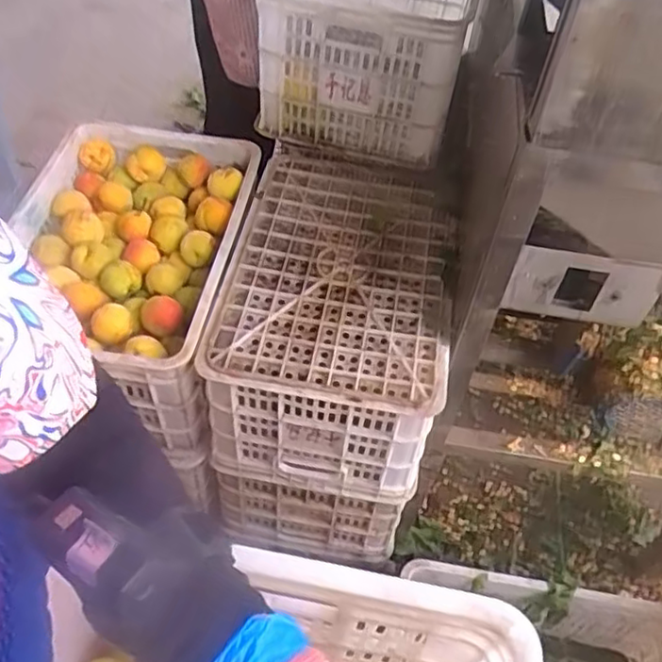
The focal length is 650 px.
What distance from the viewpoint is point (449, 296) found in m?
0.979

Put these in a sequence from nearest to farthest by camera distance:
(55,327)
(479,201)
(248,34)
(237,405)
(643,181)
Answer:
1. (55,327)
2. (643,181)
3. (237,405)
4. (479,201)
5. (248,34)

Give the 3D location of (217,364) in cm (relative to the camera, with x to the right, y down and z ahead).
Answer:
(-15.5, 4.6, 89.1)

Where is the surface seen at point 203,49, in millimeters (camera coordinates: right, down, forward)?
(-246, -543, 1258)

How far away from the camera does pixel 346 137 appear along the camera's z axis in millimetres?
1130

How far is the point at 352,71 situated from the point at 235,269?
1.197 feet

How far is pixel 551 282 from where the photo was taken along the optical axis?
2.782ft

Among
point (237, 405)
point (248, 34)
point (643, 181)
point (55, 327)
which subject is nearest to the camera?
point (55, 327)

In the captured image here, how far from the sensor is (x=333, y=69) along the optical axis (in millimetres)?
1039

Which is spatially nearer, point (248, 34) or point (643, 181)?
point (643, 181)

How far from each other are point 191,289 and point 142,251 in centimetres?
13.5

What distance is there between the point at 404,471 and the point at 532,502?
0.691 metres

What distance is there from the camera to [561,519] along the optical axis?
1521mm

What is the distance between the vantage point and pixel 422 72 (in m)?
1.070

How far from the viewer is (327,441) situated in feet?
3.167

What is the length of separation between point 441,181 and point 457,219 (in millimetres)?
75

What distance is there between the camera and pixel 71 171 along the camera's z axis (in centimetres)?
120.2

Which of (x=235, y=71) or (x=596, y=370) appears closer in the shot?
(x=596, y=370)

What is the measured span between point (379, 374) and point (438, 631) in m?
0.466

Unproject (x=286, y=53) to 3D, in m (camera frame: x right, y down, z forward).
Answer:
(-0.072, -0.448, 1.052)

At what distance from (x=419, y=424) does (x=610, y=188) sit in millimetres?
380

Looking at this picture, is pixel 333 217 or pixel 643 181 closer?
pixel 643 181

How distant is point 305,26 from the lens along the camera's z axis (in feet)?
3.309
